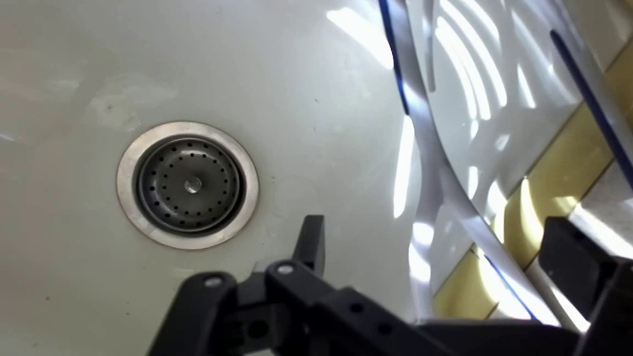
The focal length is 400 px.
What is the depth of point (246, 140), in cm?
33.2
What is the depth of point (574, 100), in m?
0.202
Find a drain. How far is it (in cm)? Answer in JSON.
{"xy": [187, 174], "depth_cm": 33.7}
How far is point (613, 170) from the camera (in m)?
0.192
